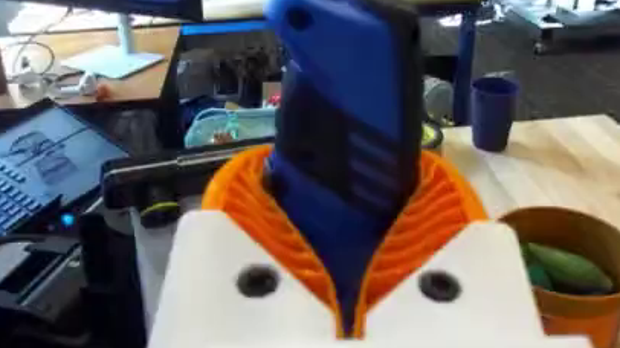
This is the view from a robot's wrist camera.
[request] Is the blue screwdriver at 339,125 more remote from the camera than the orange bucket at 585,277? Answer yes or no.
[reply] No
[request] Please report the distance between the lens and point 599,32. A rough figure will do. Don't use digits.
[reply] Three hundred seventy-six centimetres
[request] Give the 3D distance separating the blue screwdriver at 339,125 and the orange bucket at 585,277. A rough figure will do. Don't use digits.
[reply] Forty-seven centimetres
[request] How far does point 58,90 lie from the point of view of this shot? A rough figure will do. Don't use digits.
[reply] One hundred fifty-eight centimetres
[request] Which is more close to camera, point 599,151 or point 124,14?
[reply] Point 599,151
